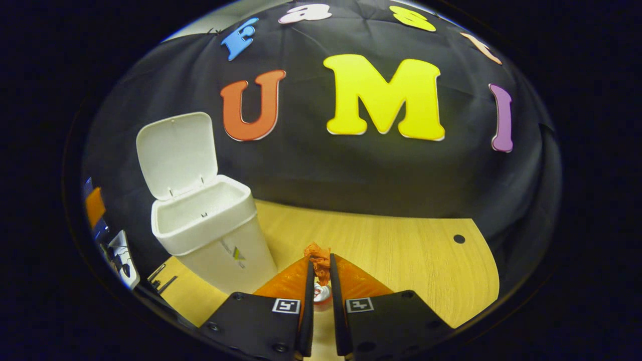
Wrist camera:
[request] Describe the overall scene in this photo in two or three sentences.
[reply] A fisheye view shows a gripper with orange fingers over a light wooden table, with a small reddish-orange item between the fingers. A white bin with its lid open stands to the left. Behind the table hangs a black cloth decorated with large colorful letters.
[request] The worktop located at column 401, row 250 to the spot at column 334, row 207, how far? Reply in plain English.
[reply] The worktop located at column 401, row 250 and the spot at column 334, row 207 sit about 0.344 metres from each other.
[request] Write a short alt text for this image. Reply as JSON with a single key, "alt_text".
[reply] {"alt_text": "Fisheye view of a gripper with orange fingers over a wooden table, beside an open white bin, with colorful letters on a black cloth behind."}
